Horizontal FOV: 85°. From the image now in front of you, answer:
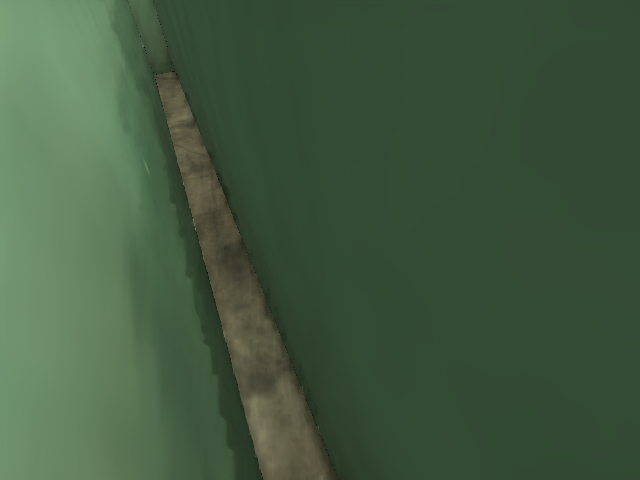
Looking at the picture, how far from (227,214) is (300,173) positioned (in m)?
1.57

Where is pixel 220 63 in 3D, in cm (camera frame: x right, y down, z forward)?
(-17.6, -31.2, 61.5)

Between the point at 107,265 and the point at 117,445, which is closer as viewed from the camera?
the point at 117,445

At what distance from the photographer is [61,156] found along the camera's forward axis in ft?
1.00

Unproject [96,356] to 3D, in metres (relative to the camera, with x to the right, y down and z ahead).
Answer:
(-0.157, 0.082, 0.244)

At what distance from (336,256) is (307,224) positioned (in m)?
0.08

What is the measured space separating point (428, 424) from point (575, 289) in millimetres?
183

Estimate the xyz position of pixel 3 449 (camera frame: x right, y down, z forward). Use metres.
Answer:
(-0.127, 0.084, 0.139)

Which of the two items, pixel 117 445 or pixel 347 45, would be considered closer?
pixel 347 45

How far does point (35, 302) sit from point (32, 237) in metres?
0.04

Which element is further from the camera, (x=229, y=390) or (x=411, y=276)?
(x=229, y=390)

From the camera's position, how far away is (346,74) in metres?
0.20

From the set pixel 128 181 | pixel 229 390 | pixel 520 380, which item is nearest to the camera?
pixel 520 380

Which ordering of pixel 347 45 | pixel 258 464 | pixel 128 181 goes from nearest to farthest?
pixel 347 45
pixel 128 181
pixel 258 464

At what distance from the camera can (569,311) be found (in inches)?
4.36

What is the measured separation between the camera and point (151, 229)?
603 millimetres

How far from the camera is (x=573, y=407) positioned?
0.398 ft

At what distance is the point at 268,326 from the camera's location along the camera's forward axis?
53.61 inches

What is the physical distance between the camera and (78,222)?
29.3cm

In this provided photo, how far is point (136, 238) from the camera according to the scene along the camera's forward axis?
0.47 m

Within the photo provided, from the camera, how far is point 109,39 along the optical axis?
2.955 feet

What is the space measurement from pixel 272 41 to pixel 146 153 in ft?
2.27

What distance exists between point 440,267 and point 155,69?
12.913ft
